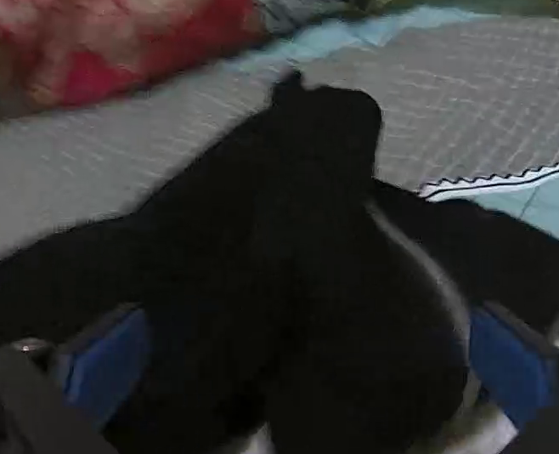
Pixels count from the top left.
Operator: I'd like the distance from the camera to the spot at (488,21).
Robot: The camera is 47.4 cm from the spot at (488,21).
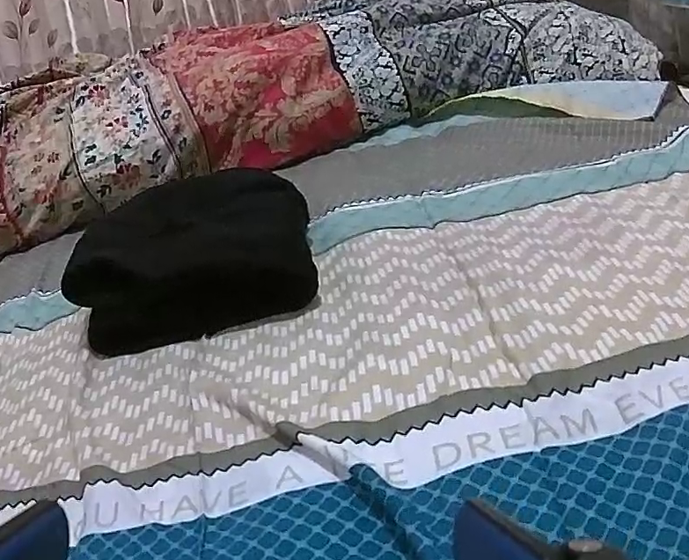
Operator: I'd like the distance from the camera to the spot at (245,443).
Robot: The camera is 38.1 cm from the spot at (245,443).
